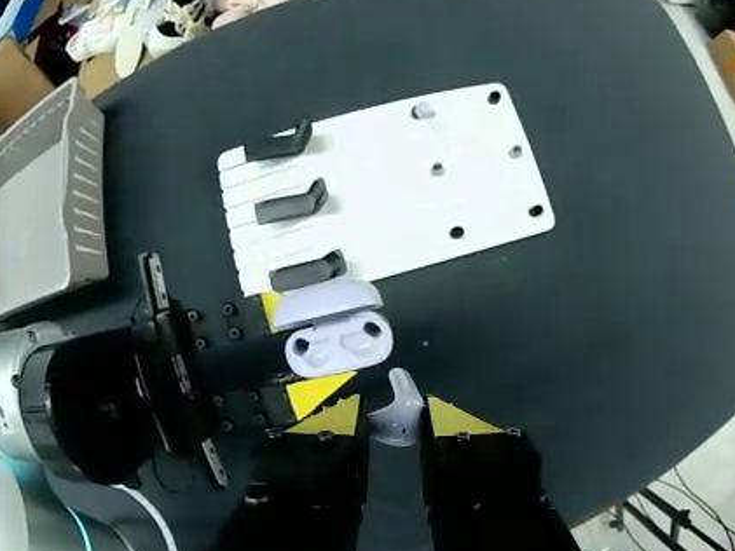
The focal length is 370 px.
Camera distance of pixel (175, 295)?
34.0 centimeters

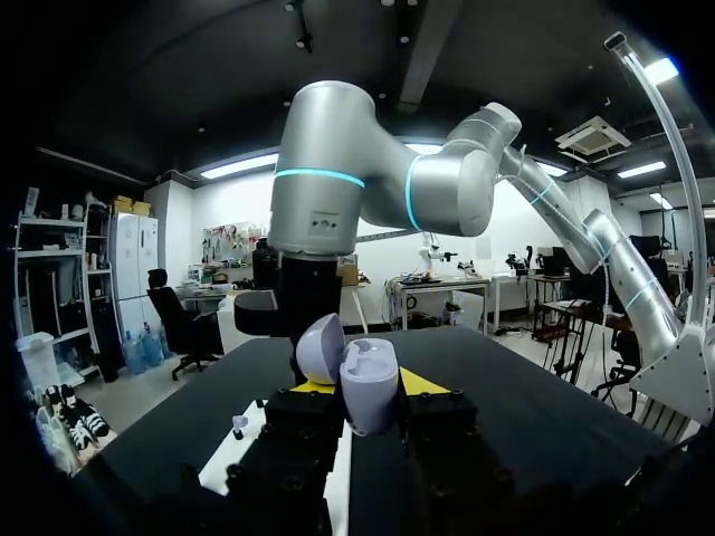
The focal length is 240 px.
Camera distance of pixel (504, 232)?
312.8 centimeters

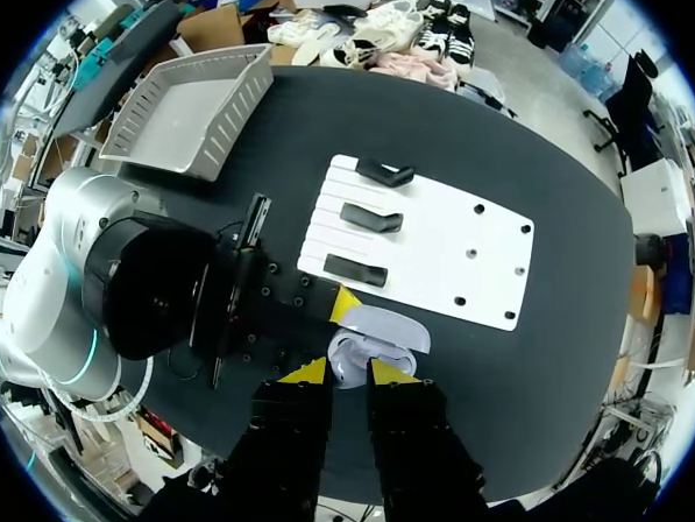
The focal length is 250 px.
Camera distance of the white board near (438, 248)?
28.4 centimeters

